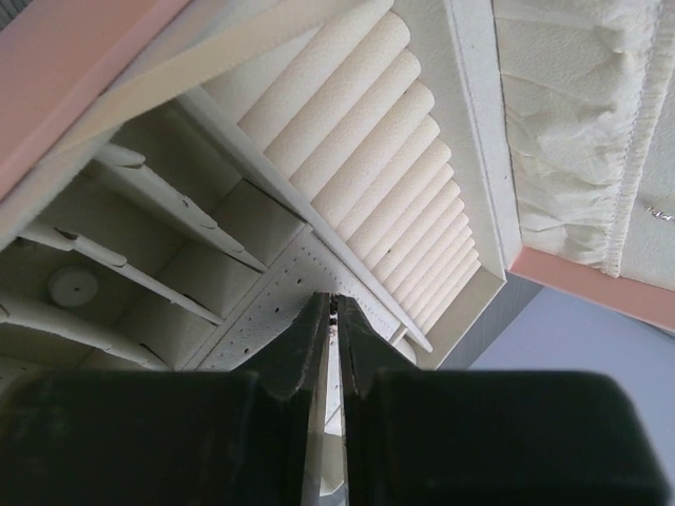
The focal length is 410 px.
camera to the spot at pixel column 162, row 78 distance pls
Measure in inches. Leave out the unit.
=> 2.5
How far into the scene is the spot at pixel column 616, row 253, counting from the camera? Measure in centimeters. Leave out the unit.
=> 20.2
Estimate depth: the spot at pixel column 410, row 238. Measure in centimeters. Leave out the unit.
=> 18.5
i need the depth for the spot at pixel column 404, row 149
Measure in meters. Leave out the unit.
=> 0.150
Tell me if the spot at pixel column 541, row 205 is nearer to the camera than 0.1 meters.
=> Nope.
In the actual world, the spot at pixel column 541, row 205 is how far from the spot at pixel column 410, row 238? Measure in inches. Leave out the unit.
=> 2.6
